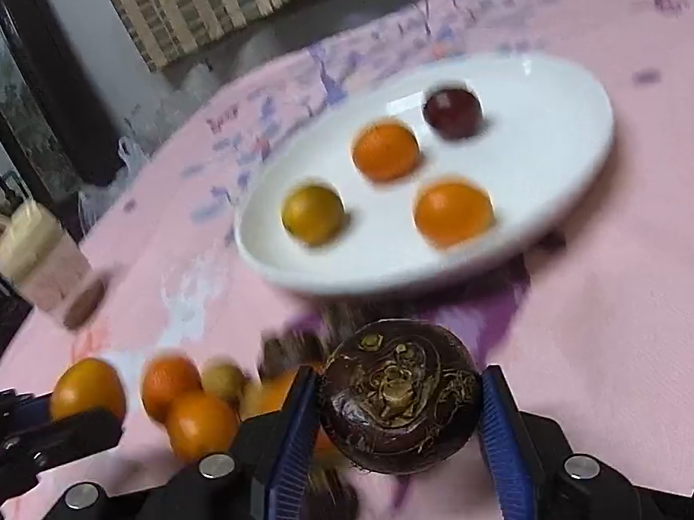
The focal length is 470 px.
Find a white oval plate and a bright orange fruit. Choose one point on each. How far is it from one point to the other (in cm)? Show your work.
White oval plate: at (543, 141), depth ≈ 28.5 cm
Bright orange fruit: at (383, 148), depth ≈ 30.1 cm
Offset across the image ≈ 10.3 cm
Depth offset = 30.1 - 28.5 = 1.6 cm
Total distance = sqrt(offset across the image^2 + depth offset^2) = sqrt(10.3^2 + 1.6^2) = 10.4 cm
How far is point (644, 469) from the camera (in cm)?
13.1
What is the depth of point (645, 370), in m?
0.157
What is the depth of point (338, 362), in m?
0.118
